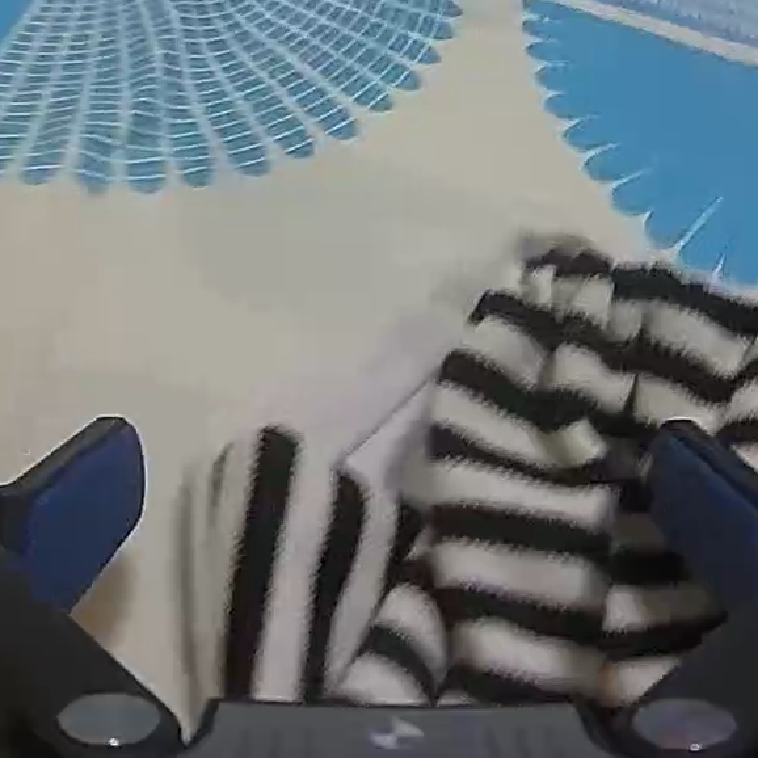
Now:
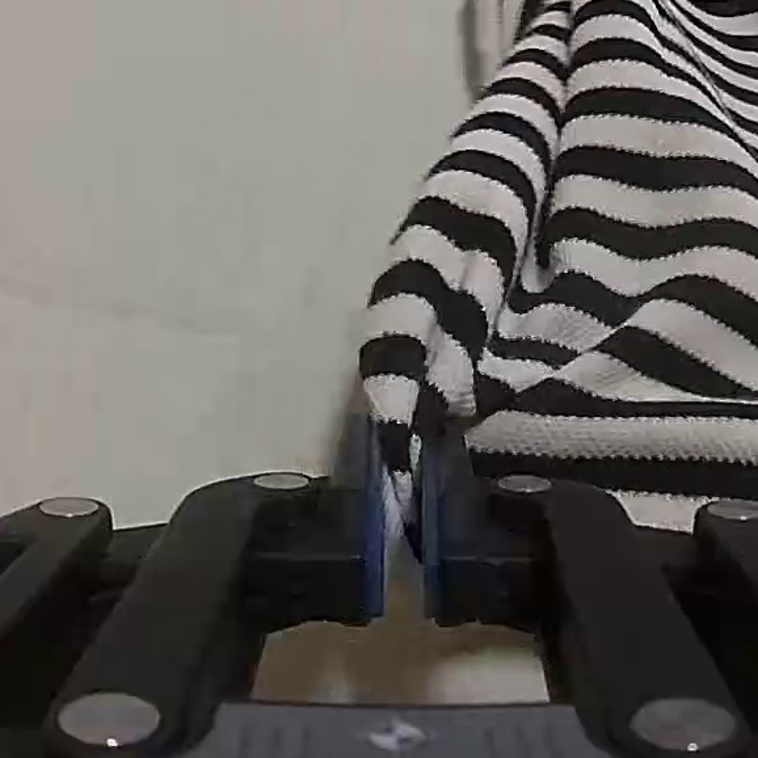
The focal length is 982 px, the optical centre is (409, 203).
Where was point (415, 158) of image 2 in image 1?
hidden
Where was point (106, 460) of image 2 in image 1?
out of view
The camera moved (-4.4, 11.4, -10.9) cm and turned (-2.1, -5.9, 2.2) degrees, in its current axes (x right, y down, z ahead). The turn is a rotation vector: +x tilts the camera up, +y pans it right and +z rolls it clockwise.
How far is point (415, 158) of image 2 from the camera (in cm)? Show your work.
In image 1: hidden, so can't triangulate
Depth by eye: about 28.6 cm
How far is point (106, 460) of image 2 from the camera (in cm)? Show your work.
In image 1: out of view, so can't triangulate
Depth by eye: about 21.3 cm
